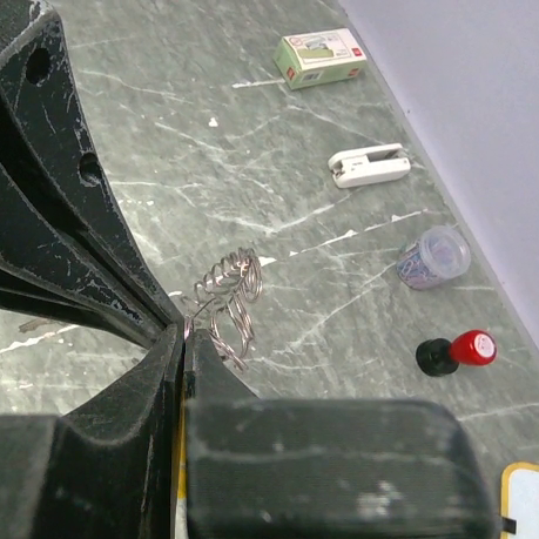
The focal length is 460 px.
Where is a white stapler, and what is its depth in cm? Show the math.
Position in the image: (370, 164)
Endpoints: (366, 148), (372, 183)
Size in pixels = √((372 − 366)² + (183 − 148)²) = 36 px
Real size ≈ 4.4 cm
Distance = focal length × real size / size in pixels = 460 × 4.4 / 36 = 56.2 cm
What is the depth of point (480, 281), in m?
0.575
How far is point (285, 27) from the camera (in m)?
0.630
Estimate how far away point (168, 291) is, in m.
0.459
